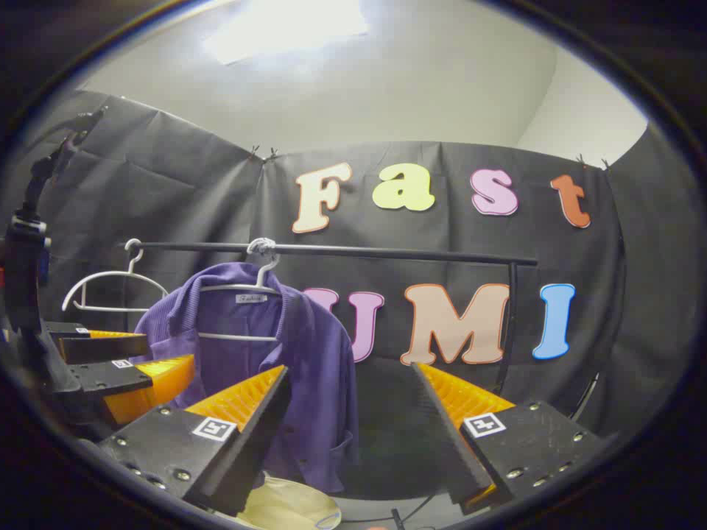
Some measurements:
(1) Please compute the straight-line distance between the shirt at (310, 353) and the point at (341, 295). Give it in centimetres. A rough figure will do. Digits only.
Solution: 43
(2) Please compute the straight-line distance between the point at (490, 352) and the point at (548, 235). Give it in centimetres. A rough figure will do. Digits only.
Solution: 54
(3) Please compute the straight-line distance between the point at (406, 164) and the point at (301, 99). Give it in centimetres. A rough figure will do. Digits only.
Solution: 115
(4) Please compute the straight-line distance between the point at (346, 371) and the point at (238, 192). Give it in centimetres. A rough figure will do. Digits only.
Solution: 101
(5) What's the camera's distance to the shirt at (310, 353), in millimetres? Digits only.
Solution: 418
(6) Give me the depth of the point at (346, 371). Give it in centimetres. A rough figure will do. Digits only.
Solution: 48
